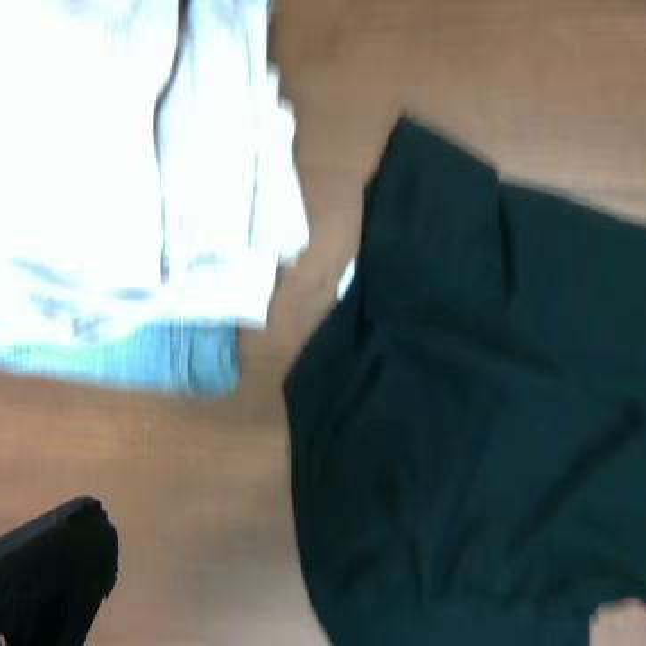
Q: The black garment at (575, 375), left or right of the fingertips, and how much (centimeters)? Round it.
A: 14 cm to the right, more or less.
Q: Sideways, where's the fabric at (76, 230) compared to the fingertips (centimeters)? Round it.
A: Roughly 21 cm to the left for the fabric at (76, 230).
Q: Distance the end effector must still advance to draw even with the fabric at (76, 230) (centimeters)? Round it.
A: Approx. 31 cm.
